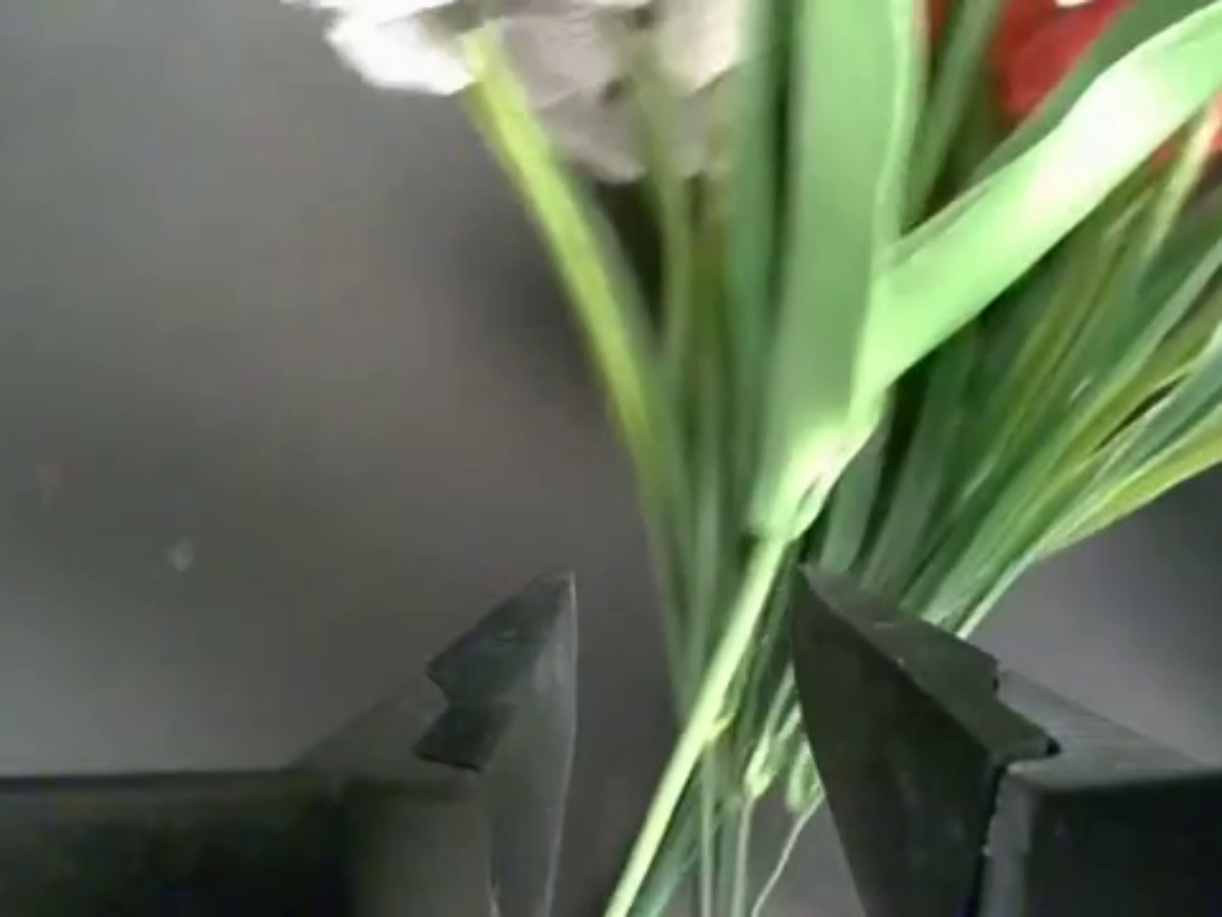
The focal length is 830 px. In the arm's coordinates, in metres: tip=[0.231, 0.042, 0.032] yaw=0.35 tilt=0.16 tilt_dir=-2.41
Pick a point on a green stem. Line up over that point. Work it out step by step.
Green stem: at (714, 676)
Where the gripper would land: (709, 532)
Offset right in the picture ≈ 0.002 m
Offset up in the picture ≈ -0.024 m
Picture right, in the arm's axes = (cos(yaw), sin(yaw)) = (cos(0.35), sin(0.35)) = (0.939, 0.343)
Picture up, in the arm's axes = (-sin(yaw), cos(yaw)) = (-0.343, 0.939)
Move = offset right × picture right + offset up × picture up = 0.002 × (0.939, 0.343) + (-0.024) × (-0.343, 0.939) = (0.010, -0.022) m
Goal = tip + move = (0.231, 0.042) + (0.010, -0.022) = (0.241, 0.020) m
Distance to move = √(0.010² + (-0.022)²) = 0.024 m
Lined up already (within 0.02 m)? 0.024 ≥ 0.02, so no
